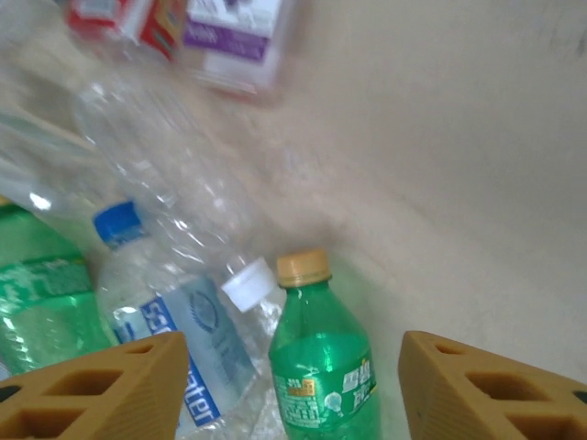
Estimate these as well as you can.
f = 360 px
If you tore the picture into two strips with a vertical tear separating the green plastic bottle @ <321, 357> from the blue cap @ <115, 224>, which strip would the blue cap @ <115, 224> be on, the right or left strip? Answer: left
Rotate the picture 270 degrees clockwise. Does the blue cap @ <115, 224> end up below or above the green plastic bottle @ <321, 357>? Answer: below
